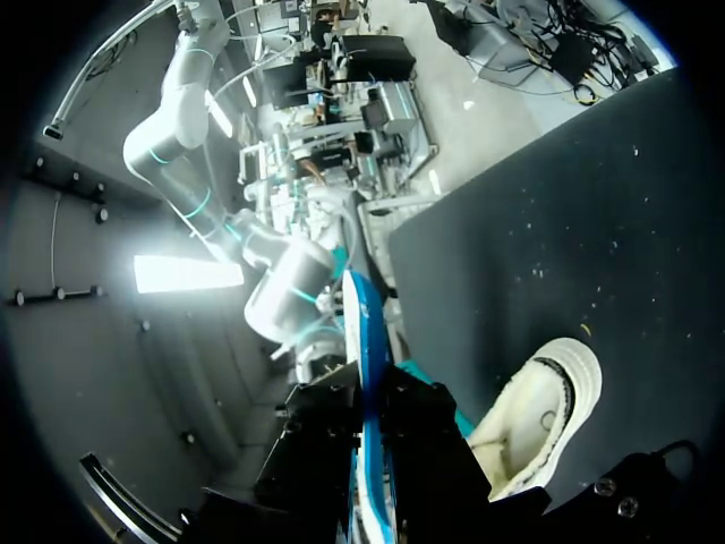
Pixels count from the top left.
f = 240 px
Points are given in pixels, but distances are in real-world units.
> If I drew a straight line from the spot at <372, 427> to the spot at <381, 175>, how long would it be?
330.8 cm.
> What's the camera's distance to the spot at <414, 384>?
8.7 cm.
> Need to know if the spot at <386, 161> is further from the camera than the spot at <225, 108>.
No.
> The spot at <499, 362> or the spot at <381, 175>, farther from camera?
The spot at <381, 175>.
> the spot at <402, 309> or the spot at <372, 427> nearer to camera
The spot at <372, 427>.
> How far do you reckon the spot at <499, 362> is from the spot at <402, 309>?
45.7 cm.
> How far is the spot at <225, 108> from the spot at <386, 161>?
362.9 cm.
